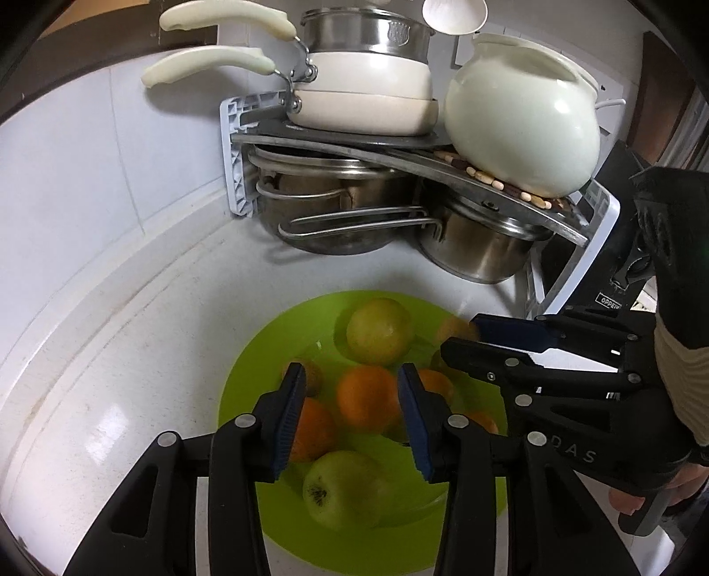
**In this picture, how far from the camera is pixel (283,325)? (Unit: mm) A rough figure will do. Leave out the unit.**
210

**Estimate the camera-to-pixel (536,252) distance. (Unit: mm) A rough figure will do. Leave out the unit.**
319

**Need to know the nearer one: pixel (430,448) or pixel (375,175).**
pixel (430,448)

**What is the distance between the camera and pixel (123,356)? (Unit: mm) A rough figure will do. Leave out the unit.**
185

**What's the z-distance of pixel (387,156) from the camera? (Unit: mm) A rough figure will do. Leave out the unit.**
201

